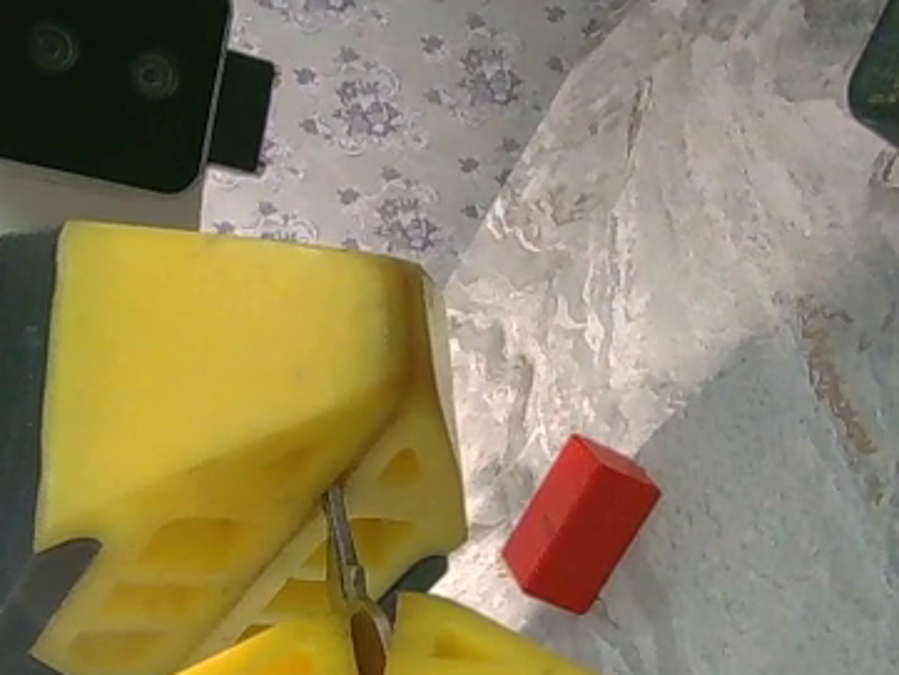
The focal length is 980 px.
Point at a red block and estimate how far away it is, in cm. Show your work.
Pixel: (578, 521)
Edge pixels: (534, 599), (621, 454)
Size in pixels = √((621 - 534)² + (599 - 454)²) = 169 px
Real size ≈ 6.5 cm
Depth = focal length · real size / size in pixels = 980 · 6.5 / 169 = 37.7 cm
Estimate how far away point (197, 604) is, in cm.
10.9
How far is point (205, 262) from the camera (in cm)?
9.8
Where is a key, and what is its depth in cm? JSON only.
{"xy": [342, 559], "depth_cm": 9.6}
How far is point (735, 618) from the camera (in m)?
0.312
